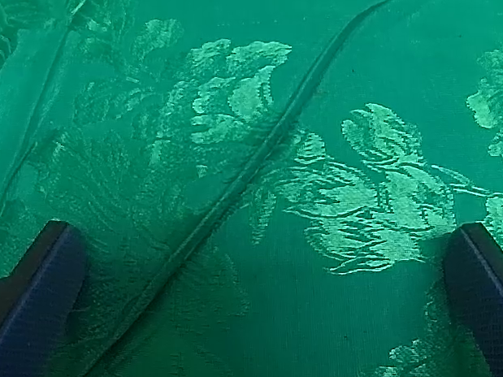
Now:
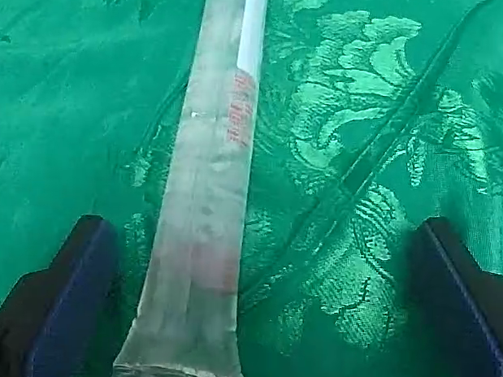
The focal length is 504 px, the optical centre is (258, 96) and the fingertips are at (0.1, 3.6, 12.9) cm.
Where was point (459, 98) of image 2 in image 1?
[329, 136]
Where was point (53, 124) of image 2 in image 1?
out of view
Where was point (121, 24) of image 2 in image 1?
out of view
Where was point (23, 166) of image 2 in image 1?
out of view
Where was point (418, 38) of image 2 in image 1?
[286, 65]
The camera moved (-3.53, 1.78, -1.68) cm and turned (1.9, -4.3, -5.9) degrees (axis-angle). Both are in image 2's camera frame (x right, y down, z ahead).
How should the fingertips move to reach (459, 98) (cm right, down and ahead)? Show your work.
In image 1: (329, 136)
Lens distortion: too large to triangulate
Depth ≈ 15.1 cm
Right of the camera ≈ 6.4 cm
Down from the camera ≈ 0.1 cm
From the fingertips = (right, down, depth) − fingertips = (6.4, 0.1, 15.1) − (0.1, 3.6, 12.9) = (6.3, -3.5, 2.2) cm
Between the fingers? no
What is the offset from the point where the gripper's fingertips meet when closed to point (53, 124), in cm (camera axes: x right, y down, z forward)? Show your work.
In image 1: out of view, so can't triangulate
Depth ≈ 14.7 cm
Right of the camera ≈ -6.4 cm
Down from the camera ≈ 0.9 cm
From the fingertips = (right, down, depth) − fingertips = (-6.4, 0.9, 14.7) − (0.1, 3.6, 12.9) = (-6.5, -2.7, 1.8) cm
Between the fingers? no
